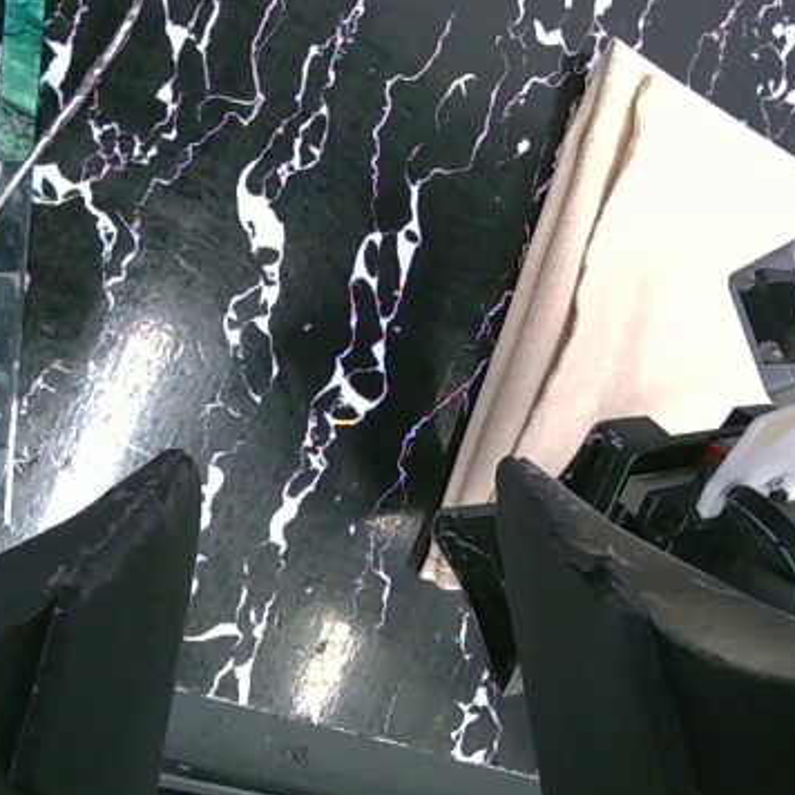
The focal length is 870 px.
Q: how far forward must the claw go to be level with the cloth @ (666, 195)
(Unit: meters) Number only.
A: 0.240
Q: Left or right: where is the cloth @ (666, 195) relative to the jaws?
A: right
